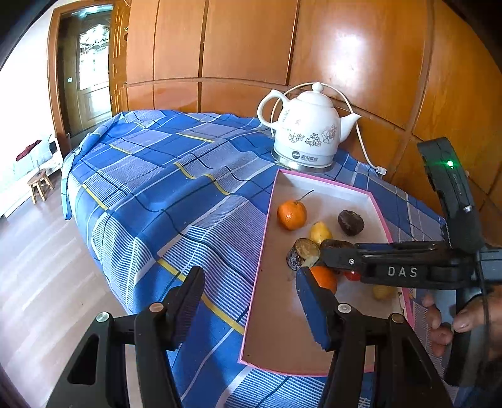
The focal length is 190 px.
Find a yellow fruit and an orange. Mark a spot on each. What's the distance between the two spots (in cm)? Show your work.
Yellow fruit: at (319, 233), depth ≈ 22.3 cm
Orange: at (325, 276), depth ≈ 17.0 cm
Gap in the image plane ≈ 4.1 cm
Depth gap = 22.3 - 17.0 = 5.3 cm
Distance = sqrt(gap in the image plane^2 + depth gap^2) = sqrt(4.1^2 + 5.3^2) = 6.7 cm
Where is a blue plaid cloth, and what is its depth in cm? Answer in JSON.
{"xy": [162, 191], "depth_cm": 29.7}
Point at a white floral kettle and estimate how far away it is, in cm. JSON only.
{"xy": [309, 128], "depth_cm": 34.2}
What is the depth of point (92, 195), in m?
0.284
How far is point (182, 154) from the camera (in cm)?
41.0
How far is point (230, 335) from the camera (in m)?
0.162
